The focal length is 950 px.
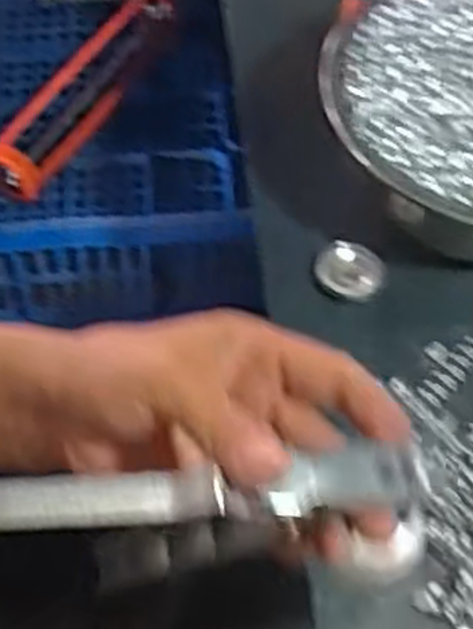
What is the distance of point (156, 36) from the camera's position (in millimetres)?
885

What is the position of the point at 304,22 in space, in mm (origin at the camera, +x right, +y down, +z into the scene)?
(46, -198, 640)

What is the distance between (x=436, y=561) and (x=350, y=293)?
15.1cm

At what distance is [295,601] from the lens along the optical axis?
19.79 inches

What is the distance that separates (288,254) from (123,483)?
0.937ft

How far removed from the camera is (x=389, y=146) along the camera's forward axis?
1.623 ft

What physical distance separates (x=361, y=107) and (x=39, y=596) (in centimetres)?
31.6

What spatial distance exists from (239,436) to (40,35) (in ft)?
2.319

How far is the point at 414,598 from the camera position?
0.445 meters

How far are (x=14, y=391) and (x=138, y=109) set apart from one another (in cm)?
53.3

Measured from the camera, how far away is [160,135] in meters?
0.846

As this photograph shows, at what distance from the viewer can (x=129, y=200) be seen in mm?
811

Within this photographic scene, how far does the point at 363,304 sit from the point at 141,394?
219 mm

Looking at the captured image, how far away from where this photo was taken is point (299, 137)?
57.9cm

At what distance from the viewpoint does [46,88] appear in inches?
34.54

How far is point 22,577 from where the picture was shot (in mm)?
511

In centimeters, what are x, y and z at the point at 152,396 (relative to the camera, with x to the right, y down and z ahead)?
(-3.0, 2.9, 33.0)

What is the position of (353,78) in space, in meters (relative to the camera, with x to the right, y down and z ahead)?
(0.064, -0.131, 0.526)
